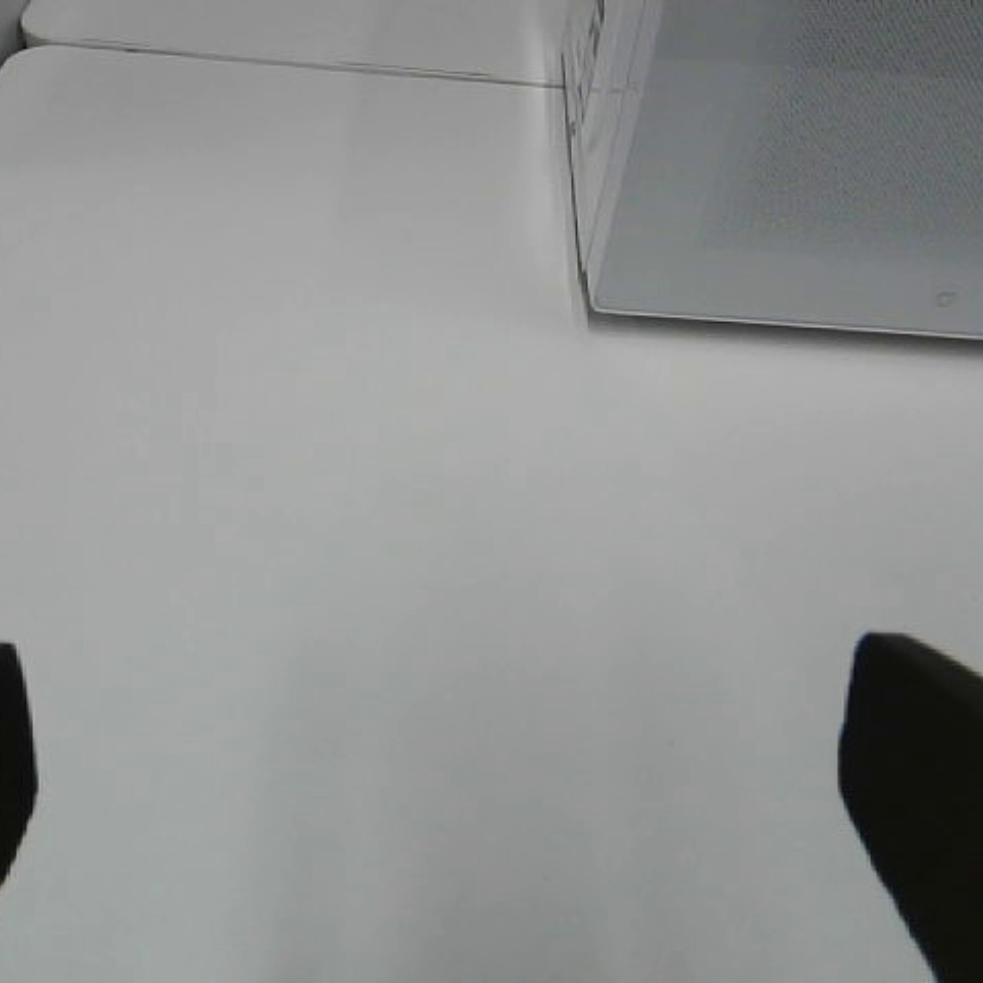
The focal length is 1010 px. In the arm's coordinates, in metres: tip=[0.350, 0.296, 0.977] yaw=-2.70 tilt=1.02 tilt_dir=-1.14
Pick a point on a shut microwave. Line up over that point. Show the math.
Shut microwave: at (855, 166)
Spot straight below the gripper: below the picture
Error right in the picture ≈ 0.190 m
Error up in the picture ≈ 0.324 m
Picture right, in the arm's axes = (cos(yaw), sin(yaw)) = (cos(-2.70), sin(-2.70)) = (-0.904, -0.427)
Picture up, in the arm's axes = (-sin(yaw), cos(yaw)) = (0.427, -0.904)
Move = error right * picture right + error up * picture up = 0.190 * (-0.904, -0.427) + 0.324 * (0.427, -0.904) = (-0.033, -0.374) m
New position = tip + move = (0.350, 0.296) + (-0.033, -0.374) = (0.317, -0.078) m
Distance to move = sqrt((-0.033)^2 + (-0.374)^2) = 0.375 m
Lined up before the move (within 0.02 m)? 0.375 >= 0.02, so no
